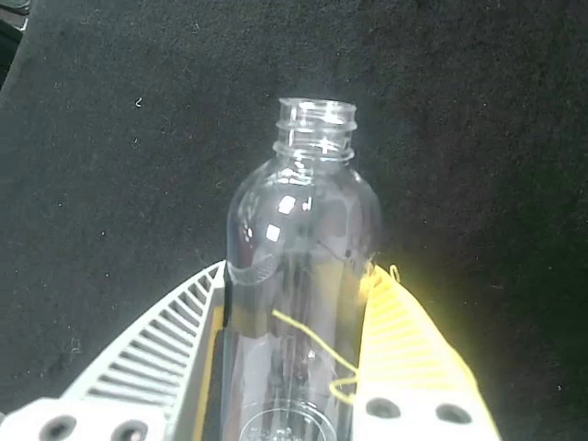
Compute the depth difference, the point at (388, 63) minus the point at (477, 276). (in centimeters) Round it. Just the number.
4

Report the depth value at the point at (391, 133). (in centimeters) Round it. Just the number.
25

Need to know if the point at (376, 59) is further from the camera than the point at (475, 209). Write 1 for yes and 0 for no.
1

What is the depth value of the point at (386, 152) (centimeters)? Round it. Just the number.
25

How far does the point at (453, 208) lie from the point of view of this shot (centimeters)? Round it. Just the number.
23

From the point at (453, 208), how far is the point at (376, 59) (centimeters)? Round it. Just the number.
10

